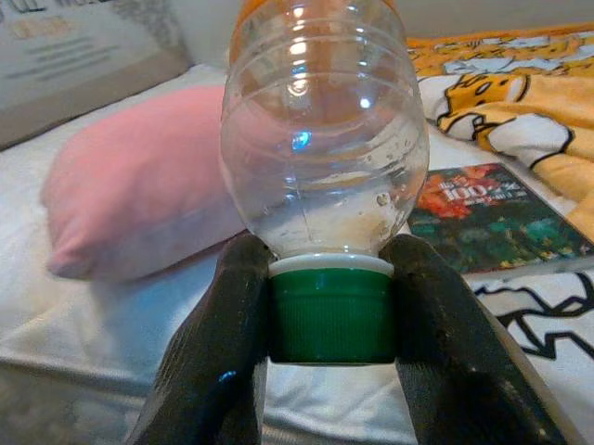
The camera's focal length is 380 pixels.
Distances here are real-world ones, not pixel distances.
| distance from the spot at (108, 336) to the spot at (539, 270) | 396 mm |
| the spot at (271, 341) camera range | 77 mm |
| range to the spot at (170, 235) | 344 mm |
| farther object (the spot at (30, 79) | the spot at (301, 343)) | The spot at (30, 79) |
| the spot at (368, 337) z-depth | 73 mm |
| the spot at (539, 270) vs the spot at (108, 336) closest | The spot at (539, 270) |
